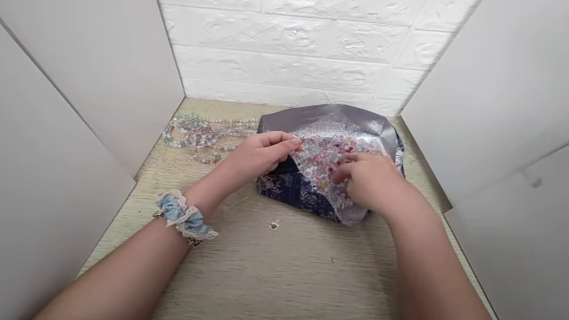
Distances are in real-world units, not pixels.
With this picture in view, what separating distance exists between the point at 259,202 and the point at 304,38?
29.9 cm

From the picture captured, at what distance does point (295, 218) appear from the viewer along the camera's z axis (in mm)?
363

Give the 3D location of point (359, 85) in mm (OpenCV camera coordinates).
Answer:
(123, -163, 451)

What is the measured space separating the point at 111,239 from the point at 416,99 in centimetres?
47.6

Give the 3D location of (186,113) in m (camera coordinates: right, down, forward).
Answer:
(-0.168, -0.105, 0.469)

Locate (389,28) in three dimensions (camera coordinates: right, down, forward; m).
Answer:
(0.139, -0.229, 0.346)

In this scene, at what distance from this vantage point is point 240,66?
0.42 metres

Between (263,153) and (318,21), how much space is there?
0.24 m

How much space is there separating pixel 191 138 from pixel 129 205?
0.14 meters

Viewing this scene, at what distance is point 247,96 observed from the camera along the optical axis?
488 mm

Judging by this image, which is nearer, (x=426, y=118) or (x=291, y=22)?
(x=291, y=22)

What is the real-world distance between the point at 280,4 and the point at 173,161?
1.022ft

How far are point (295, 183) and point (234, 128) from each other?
0.17 m

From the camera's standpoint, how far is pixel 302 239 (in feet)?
1.14

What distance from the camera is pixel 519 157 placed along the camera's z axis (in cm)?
27.2

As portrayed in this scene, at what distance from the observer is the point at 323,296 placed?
312 millimetres

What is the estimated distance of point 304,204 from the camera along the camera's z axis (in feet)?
1.17

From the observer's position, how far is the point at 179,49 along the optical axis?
0.40 m

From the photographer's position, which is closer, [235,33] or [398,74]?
[235,33]

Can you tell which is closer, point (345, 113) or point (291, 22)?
point (291, 22)

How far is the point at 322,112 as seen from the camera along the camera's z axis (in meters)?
0.43
